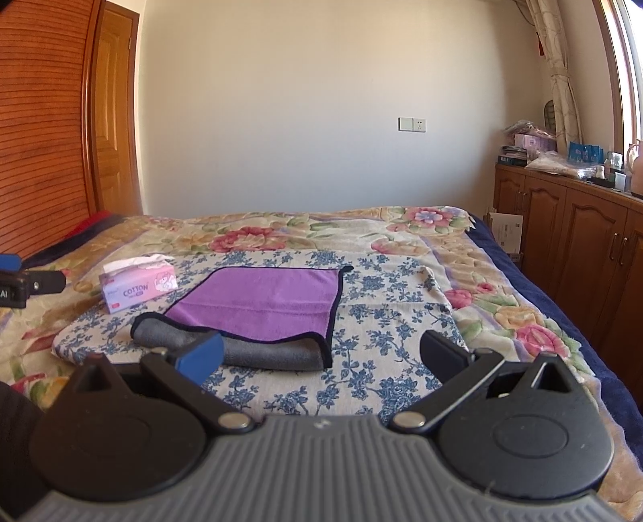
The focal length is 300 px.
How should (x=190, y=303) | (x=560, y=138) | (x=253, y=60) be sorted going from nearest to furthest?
(x=190, y=303)
(x=560, y=138)
(x=253, y=60)

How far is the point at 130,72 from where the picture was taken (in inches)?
58.04

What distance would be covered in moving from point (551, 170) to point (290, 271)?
129.7 cm

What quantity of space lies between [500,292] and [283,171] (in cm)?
153.5

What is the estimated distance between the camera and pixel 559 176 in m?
0.99

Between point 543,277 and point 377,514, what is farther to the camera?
point 543,277

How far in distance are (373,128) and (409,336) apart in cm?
156.4

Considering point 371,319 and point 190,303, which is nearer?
point 371,319

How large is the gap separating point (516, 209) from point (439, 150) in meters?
0.59

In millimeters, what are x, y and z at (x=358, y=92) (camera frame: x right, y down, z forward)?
(212, -1029, 1576)

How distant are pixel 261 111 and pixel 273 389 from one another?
1.77m

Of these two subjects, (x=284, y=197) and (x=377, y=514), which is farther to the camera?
(x=284, y=197)

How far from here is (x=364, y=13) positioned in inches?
53.42

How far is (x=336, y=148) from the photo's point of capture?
1.72 metres

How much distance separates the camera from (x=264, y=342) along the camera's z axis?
14.86 inches

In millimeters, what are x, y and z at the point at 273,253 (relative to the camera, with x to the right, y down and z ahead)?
(-123, -24, 725)

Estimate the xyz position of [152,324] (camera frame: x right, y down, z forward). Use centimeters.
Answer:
(-24.9, 8.9, 37.7)

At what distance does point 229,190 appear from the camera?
6.139ft

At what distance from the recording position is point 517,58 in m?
1.31

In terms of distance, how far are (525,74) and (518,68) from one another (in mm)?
63

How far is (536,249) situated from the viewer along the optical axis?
1.22 metres

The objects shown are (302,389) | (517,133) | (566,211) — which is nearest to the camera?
(302,389)

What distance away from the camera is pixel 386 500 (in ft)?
0.12
